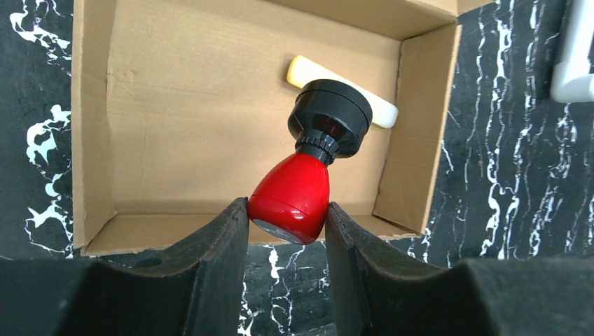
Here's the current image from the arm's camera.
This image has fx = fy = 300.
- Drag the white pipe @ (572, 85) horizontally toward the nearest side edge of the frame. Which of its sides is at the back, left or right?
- left
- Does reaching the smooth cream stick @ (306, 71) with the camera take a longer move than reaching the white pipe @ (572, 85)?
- no
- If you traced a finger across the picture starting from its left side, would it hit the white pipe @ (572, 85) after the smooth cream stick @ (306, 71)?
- yes
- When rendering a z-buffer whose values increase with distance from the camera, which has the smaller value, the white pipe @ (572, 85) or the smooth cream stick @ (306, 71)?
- the smooth cream stick
